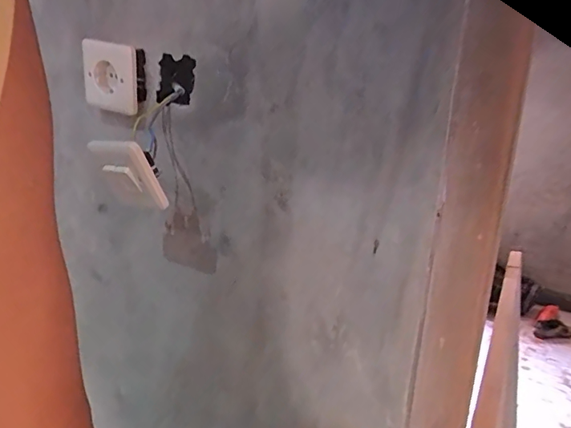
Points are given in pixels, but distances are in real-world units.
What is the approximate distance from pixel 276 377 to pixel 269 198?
209 millimetres

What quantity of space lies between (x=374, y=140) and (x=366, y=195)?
0.054m

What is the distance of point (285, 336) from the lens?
0.510 metres

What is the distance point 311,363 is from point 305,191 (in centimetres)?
19.0

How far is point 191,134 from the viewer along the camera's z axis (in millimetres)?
535

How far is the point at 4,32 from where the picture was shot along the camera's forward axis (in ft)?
0.565

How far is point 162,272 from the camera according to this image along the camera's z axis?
0.587 m

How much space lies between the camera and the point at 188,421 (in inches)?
24.12

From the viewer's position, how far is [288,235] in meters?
0.490

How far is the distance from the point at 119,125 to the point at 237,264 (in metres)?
0.225

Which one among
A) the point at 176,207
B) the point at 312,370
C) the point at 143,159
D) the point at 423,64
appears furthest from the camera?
the point at 176,207

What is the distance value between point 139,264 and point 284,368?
0.235 metres

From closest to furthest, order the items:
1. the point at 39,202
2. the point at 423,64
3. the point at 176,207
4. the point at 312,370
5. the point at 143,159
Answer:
the point at 39,202
the point at 423,64
the point at 143,159
the point at 312,370
the point at 176,207

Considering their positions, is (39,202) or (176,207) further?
(176,207)

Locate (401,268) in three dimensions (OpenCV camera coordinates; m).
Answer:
(0.113, 0.053, 0.444)

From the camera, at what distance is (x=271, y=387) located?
20.98 inches

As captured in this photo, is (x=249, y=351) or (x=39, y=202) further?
(x=249, y=351)

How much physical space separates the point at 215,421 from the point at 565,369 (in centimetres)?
210.0

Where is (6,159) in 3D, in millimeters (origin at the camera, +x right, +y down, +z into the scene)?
(-118, -23, 192)

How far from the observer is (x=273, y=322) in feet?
1.689

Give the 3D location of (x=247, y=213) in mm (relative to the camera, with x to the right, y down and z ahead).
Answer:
(-43, 0, 514)

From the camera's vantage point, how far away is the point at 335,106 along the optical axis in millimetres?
462

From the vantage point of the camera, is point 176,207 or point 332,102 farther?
point 176,207
